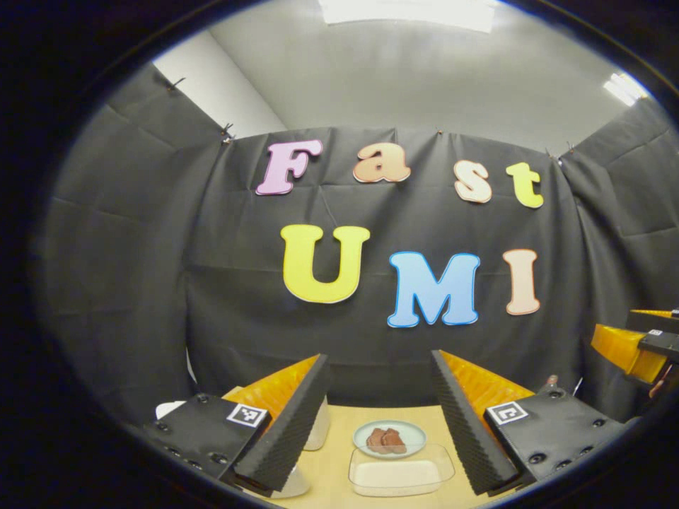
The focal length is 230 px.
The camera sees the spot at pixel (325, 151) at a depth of 97.6 cm.
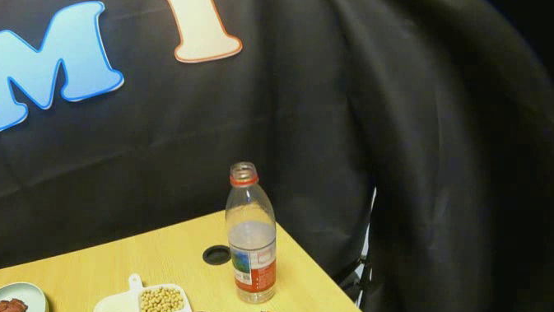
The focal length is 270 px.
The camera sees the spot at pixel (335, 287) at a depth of 33.1 cm.
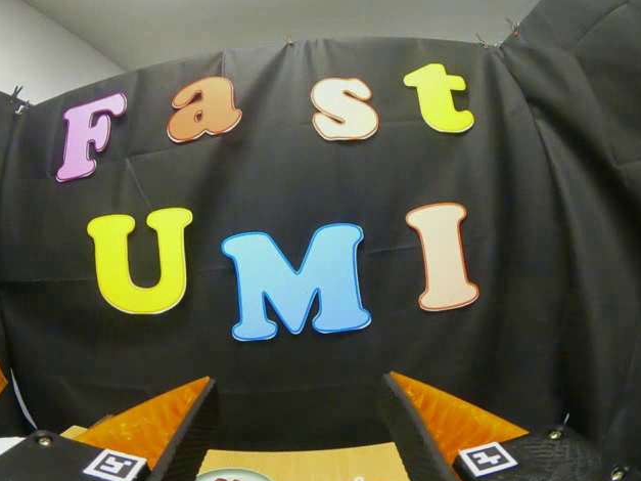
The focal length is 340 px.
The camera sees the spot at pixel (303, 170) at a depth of 85.7 cm.
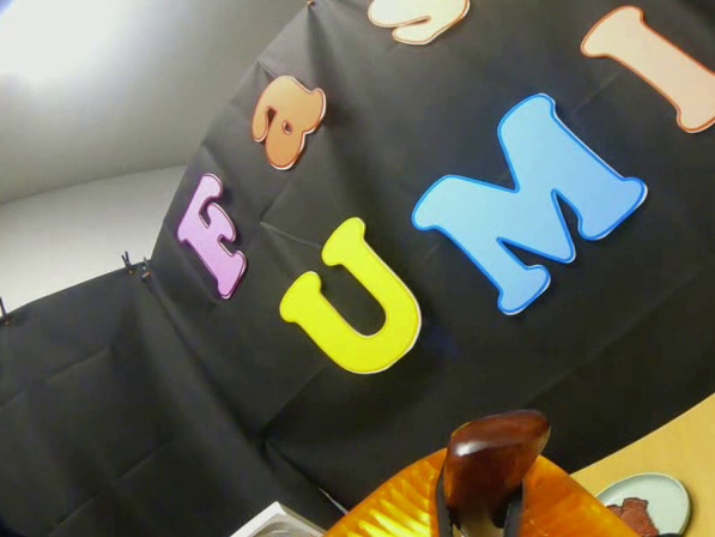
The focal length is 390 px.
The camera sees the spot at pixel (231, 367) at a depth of 100.6 cm.
